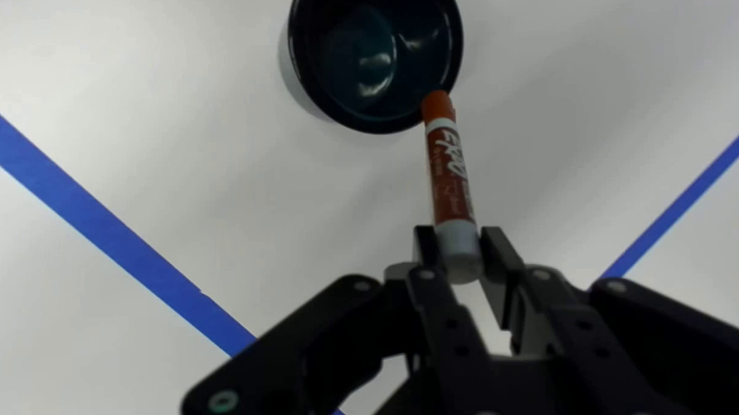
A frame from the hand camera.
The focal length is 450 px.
Find the depth of the mug at (359, 53). (Unit: mm) Return JSON.
Answer: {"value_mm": 307}
Find the depth of the marker at (450, 169). (Unit: mm) Return JSON.
Answer: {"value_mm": 181}
Find the depth of the spot at pixel (573, 158). (Unit: mm) Return JSON.
Answer: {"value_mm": 419}
Find the depth of the spot at pixel (466, 116). (Unit: mm) Return JSON.
Answer: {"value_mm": 375}
